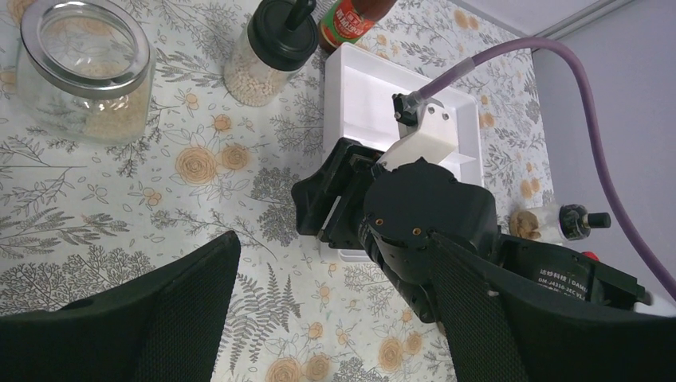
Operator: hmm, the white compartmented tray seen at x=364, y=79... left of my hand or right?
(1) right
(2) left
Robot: 1
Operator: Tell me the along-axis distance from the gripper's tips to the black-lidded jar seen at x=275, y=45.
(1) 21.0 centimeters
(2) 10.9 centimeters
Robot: 1
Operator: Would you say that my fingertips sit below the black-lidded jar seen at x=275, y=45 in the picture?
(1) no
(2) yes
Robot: 2
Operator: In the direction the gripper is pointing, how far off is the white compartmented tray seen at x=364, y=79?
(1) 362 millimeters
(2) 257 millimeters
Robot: 1
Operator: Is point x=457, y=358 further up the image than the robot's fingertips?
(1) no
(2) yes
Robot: 1
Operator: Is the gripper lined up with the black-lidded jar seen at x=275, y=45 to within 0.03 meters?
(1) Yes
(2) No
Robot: 2
